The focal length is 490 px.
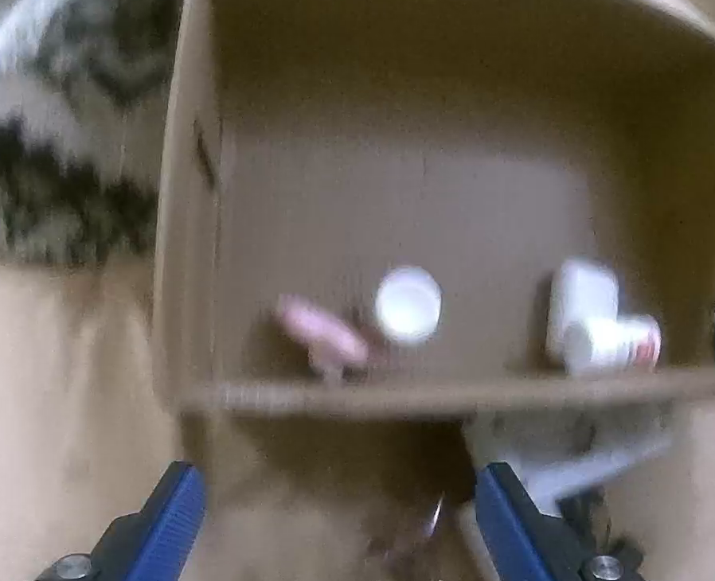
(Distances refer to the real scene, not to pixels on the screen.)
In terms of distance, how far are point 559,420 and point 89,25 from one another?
11.11 inches

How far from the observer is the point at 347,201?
0.241 m

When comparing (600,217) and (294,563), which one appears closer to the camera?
(294,563)

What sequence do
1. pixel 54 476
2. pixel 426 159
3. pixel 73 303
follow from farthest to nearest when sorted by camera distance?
pixel 426 159, pixel 73 303, pixel 54 476

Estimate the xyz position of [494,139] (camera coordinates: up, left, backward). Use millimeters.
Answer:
(86, -77, -263)

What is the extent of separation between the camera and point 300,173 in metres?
0.240

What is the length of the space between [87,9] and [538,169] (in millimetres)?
255

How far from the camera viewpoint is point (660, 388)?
151 millimetres

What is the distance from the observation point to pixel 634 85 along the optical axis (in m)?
0.253

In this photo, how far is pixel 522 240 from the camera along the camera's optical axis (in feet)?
0.836

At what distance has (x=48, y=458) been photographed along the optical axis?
0.590 ft

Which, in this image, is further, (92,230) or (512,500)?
(92,230)

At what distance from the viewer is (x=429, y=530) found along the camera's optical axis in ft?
0.628

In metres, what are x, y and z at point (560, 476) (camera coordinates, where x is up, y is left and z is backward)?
(-0.073, -0.082, -0.175)

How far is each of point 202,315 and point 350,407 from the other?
3.00 inches

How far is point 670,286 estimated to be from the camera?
10.44 inches

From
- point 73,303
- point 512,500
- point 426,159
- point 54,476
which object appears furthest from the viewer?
point 426,159

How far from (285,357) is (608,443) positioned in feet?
0.505

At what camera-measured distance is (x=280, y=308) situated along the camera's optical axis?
22.6 centimetres

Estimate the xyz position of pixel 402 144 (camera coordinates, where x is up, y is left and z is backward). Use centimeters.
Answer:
(7.7, -2.4, -25.2)

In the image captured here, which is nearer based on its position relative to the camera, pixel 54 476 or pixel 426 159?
pixel 54 476

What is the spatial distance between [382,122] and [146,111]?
0.121m

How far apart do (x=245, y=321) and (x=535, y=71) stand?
215 mm
